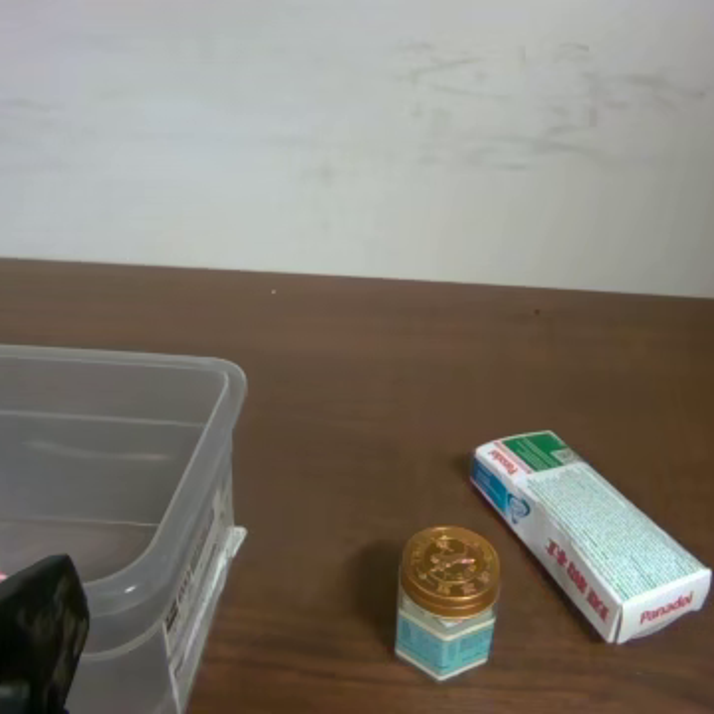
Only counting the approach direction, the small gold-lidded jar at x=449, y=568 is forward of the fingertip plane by 12.2 centimeters.
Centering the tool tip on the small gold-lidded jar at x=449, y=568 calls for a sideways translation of 2.1 centimeters to the right.
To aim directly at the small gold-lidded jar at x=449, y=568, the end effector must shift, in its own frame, down.
